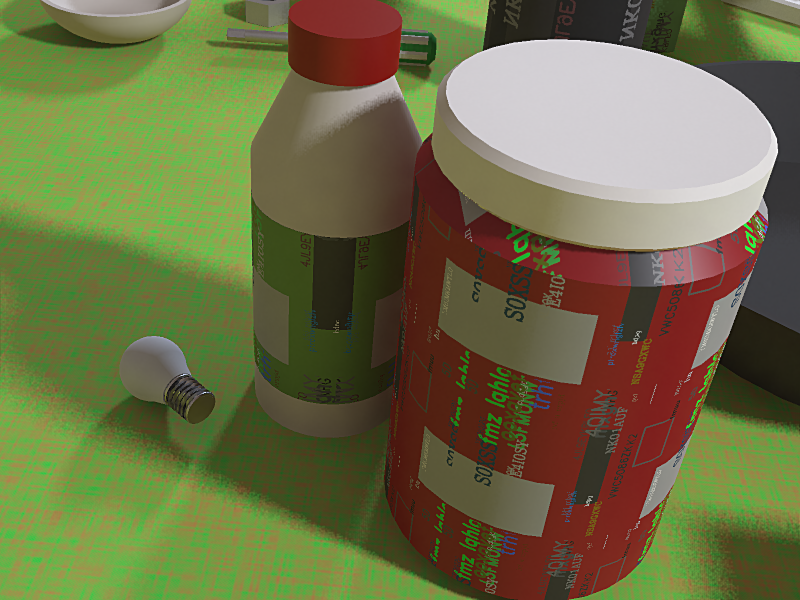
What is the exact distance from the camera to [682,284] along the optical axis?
203mm

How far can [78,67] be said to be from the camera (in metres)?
0.516

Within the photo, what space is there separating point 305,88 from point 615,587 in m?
0.165

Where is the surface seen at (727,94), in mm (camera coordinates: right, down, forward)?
(78, -49, 231)

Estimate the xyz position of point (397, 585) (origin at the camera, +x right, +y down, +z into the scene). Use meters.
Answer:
(-0.001, 0.080, 0.274)

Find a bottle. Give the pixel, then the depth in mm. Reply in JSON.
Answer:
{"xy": [332, 221], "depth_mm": 266}

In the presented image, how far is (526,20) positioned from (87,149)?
219mm

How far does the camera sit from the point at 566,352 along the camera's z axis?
212 mm

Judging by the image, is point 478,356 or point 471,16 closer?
point 478,356

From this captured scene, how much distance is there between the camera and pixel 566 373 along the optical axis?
0.707ft

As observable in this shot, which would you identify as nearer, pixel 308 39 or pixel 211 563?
pixel 308 39

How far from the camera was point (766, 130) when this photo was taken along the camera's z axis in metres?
0.217

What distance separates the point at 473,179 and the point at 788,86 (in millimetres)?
334

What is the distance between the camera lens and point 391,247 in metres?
0.278

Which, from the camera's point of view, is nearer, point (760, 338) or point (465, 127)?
point (465, 127)

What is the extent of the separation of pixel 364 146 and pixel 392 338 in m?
0.069

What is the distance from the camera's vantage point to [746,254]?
0.212 m

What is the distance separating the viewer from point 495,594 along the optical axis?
0.266 m

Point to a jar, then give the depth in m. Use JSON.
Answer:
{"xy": [566, 307], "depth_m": 0.205}
